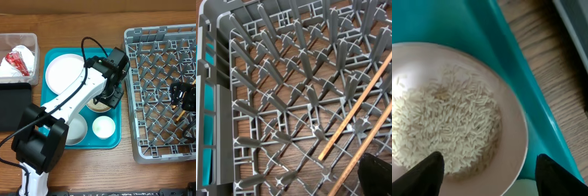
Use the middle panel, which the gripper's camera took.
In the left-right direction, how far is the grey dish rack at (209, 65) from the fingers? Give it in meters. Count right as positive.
-0.111
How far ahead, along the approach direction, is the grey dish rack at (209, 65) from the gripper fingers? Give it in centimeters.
22.7
